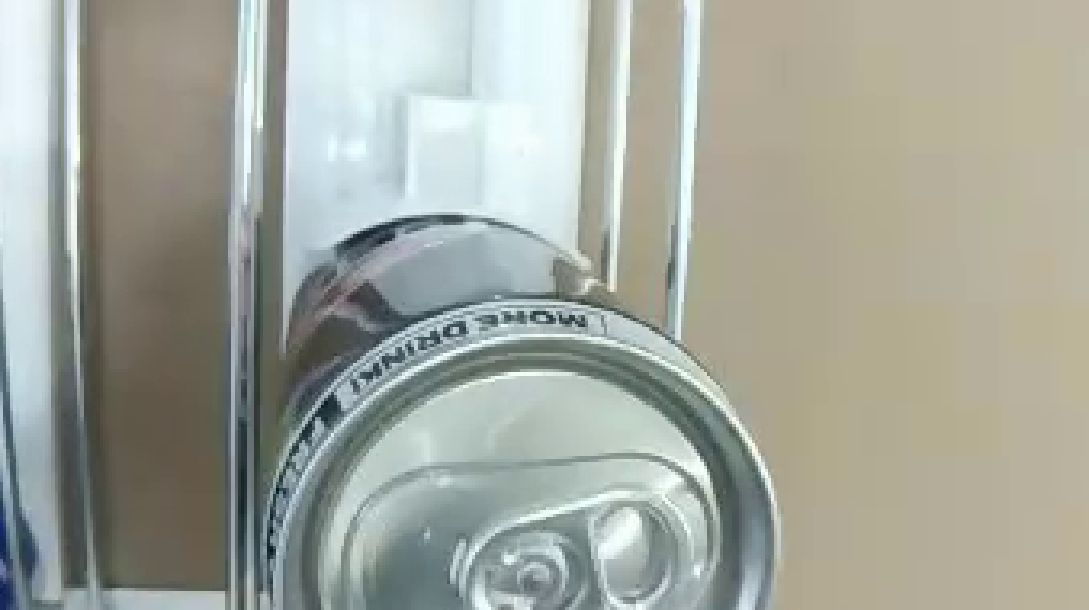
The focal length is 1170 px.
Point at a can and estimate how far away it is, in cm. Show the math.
Position in the image: (525, 518)
Endpoints: (273, 484), (774, 544)
Span in the image = sqrt((774 - 273)^2 + (544 - 484)^2) = 505 px
Real span ≈ 5.5 cm
Distance = focal length * real span / span in the image = 1170 * 5.5 / 505 = 12.7 cm
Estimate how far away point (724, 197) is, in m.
0.262
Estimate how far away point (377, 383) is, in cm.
11.7
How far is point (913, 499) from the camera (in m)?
0.281
